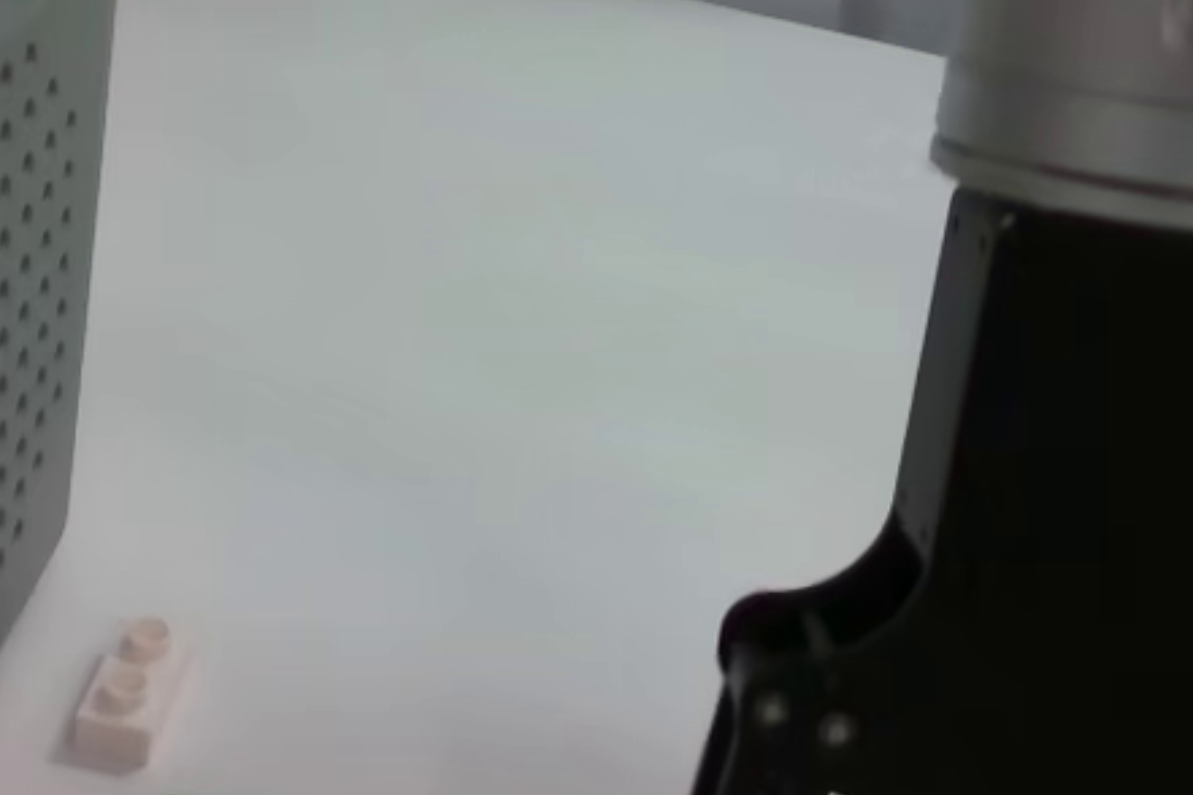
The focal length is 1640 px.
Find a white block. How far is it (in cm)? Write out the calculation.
Location: (136, 685)
Opposite edges: (101, 763), (161, 621)
Span in pixels = √((161 - 101)² + (763 - 621)²) = 154 px
Actual span ≈ 3.1 cm
Distance from the camera = focal length × actual span / span in pixels = 1640 × 3.1 / 154 = 33.0 cm
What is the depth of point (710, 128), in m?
0.64
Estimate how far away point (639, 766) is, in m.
0.35
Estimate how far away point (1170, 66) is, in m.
0.20
